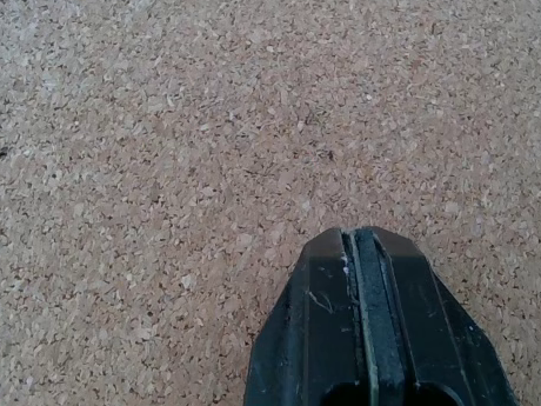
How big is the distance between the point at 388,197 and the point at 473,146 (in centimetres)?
2.7

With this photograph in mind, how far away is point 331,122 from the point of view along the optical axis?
0.395 ft

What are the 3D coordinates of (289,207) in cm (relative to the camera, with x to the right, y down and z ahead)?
(0.5, 0.1, 11.2)

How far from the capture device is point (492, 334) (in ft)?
0.32

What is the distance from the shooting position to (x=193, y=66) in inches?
5.09

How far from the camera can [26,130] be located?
4.87 inches

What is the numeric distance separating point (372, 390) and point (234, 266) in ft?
0.18

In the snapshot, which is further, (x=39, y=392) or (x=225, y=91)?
(x=225, y=91)

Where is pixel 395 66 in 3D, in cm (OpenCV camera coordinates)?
(3.5, -3.8, 12.6)

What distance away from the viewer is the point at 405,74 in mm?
125

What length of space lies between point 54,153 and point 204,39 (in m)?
0.05

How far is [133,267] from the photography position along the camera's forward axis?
10.8 centimetres

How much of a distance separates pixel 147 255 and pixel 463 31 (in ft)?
0.35

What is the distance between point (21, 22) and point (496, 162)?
0.447 feet

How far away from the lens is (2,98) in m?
0.13

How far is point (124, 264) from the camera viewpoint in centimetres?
10.8

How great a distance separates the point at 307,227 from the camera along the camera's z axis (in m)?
0.11

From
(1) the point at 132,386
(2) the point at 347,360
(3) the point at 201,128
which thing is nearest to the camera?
(2) the point at 347,360

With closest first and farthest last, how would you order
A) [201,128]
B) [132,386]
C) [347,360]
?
[347,360] → [132,386] → [201,128]

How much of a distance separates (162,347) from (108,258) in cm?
2.4

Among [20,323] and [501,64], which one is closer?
[20,323]

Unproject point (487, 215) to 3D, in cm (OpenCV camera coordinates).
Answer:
(5.2, 0.3, 10.8)

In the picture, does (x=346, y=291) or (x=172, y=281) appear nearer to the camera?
(x=346, y=291)
